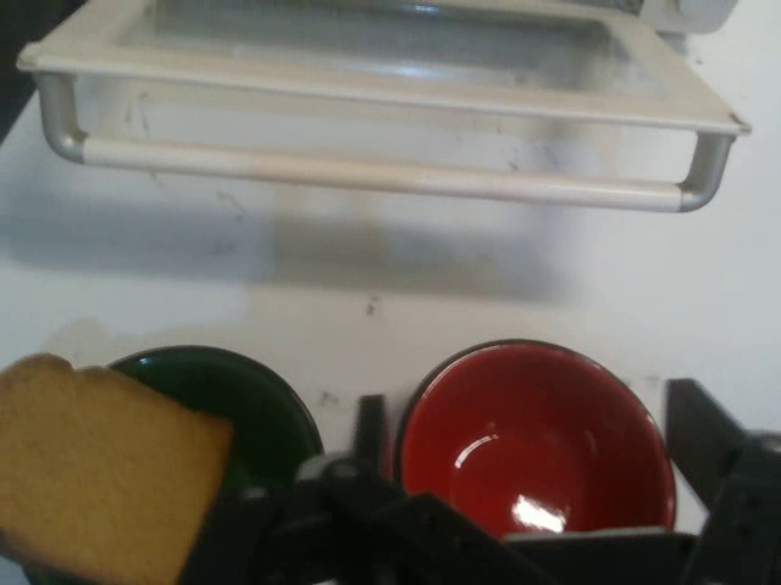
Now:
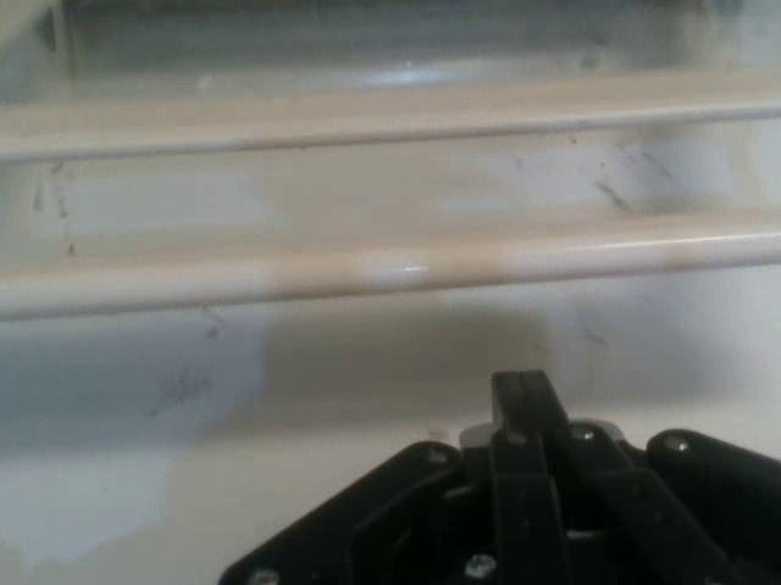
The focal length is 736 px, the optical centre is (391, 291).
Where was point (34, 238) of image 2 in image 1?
[125, 140]
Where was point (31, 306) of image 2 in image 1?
[160, 163]
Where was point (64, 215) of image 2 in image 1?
[146, 128]
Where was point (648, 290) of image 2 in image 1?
[527, 233]
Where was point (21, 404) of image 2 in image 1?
[111, 242]
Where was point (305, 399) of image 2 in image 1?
[295, 267]
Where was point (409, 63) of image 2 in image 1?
[397, 61]
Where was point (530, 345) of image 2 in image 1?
[444, 256]
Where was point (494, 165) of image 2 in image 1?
[443, 139]
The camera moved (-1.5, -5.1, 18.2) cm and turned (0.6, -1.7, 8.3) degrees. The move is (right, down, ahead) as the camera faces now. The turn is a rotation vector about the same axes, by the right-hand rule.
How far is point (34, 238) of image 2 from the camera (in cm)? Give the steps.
Match in image 1: (125, 140)
Lens distortion: small
With the camera's turn undone = (125, 140) rotated by (-0.6, 1.7, -8.3) degrees = (132, 187)
Disparity in x = 132 − 34 = 98 px
Pixels from centre = 132 − 391 = -259 px
Depth = (focal length × move right − pixels from centre × move ahead) ÷ disparity = (736 × (-1.5) − (-259) × 18.2) ÷ 98 = (-1104 − (-4713.8)) ÷ 98 = 3609.8 ÷ 98 = 36.8 cm
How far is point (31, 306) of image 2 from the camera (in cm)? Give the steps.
Match in image 1: (160, 163)
Lens distortion: small
With the camera's turn undone = (160, 163) rotated by (-0.6, 1.7, -8.3) degrees = (169, 205)
Disparity in x = 169 − 31 = 138 px
Pixels from centre = 169 − 391 = -222 px
Depth = (focal length × move right − pixels from centre × move ahead) ÷ disparity = (736 × (-1.5) − (-222) × 18.2) ÷ 138 = (-1104 − (-4040.4)) ÷ 138 = 2936.4 ÷ 138 = 21.3 cm
